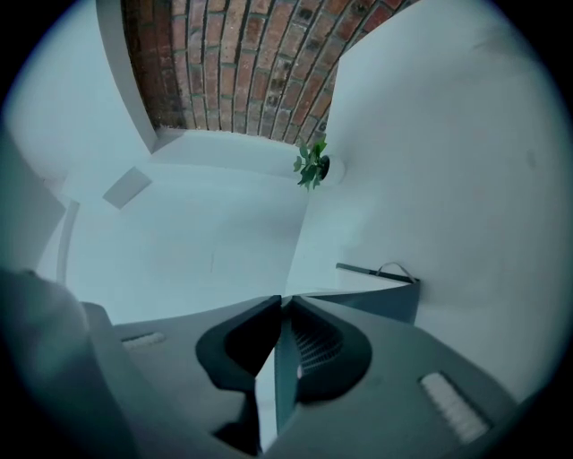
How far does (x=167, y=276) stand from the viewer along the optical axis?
455 millimetres

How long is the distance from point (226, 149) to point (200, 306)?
2.245 feet

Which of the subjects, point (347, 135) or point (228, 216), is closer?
point (347, 135)

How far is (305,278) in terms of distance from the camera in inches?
14.32

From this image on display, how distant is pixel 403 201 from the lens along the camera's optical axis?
0.442 feet

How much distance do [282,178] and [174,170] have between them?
494mm

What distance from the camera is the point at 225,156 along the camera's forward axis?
51.2 cm

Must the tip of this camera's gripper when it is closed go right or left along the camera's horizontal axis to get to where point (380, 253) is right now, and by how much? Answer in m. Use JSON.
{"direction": "right", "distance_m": 0.135}

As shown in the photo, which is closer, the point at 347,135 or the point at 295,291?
the point at 347,135

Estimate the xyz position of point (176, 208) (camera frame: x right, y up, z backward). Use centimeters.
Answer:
(-51.4, 9.4, -53.1)

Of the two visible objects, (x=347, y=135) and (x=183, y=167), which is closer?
(x=347, y=135)

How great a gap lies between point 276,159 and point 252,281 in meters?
0.555

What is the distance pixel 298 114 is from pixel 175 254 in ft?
2.572

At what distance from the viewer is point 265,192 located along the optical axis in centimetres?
65.6

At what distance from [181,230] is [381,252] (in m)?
0.698

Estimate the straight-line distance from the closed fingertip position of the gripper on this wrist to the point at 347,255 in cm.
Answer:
16.3

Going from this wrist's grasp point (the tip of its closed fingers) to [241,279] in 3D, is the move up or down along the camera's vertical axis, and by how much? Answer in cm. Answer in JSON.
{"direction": "down", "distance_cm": 16.4}

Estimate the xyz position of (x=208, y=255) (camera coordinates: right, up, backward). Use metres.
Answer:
(-0.335, -0.118, -0.528)

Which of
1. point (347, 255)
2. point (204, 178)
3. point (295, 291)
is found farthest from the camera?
point (204, 178)

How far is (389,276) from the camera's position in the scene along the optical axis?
0.462ft

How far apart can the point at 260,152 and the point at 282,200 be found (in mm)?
253

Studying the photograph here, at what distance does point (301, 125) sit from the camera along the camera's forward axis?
503mm

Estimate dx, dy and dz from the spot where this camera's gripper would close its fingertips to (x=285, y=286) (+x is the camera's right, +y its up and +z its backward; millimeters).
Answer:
(2, -209, -478)

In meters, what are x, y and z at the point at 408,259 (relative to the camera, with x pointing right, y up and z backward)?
(0.141, -0.036, -0.123)

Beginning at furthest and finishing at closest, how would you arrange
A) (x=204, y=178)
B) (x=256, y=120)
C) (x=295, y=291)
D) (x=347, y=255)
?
(x=204, y=178)
(x=256, y=120)
(x=295, y=291)
(x=347, y=255)

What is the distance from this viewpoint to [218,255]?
542 mm

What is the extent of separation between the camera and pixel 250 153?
549 millimetres
